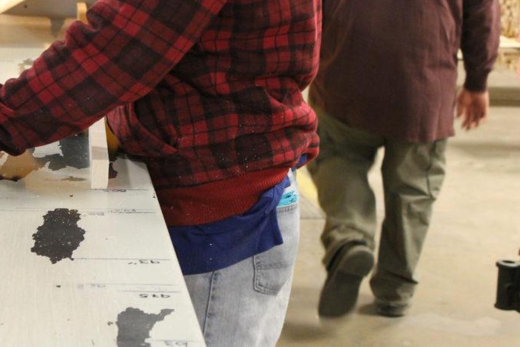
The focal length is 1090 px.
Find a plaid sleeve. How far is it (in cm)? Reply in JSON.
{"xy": [130, 14], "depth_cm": 160.9}
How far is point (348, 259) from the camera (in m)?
2.81
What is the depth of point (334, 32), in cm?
285.3
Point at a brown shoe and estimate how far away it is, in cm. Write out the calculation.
Position in the image: (344, 279)
Opposite edges: (327, 316), (362, 244)
Size in pixels = √((362 − 327)² + (316 − 244)²) = 80 px
Physical size ≈ 21.3 cm
Distance = focal length × physical size ÷ size in pixels = 1090 × 21.3 ÷ 80 = 290.2 cm
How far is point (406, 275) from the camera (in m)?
2.96
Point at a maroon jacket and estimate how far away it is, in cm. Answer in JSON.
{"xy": [401, 4], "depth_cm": 275.3}
